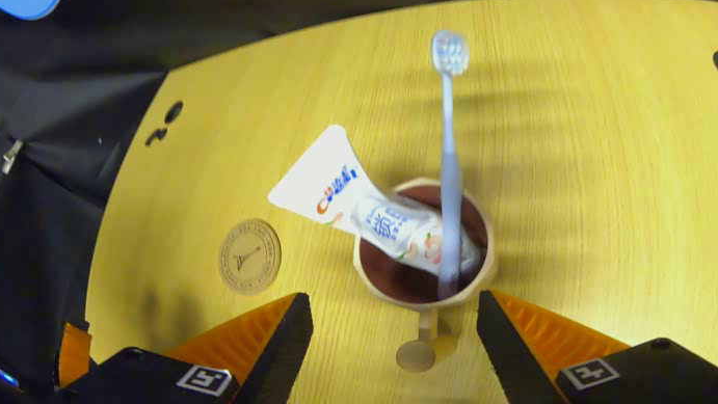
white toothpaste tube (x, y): x=355, y=200
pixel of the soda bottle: not in frame
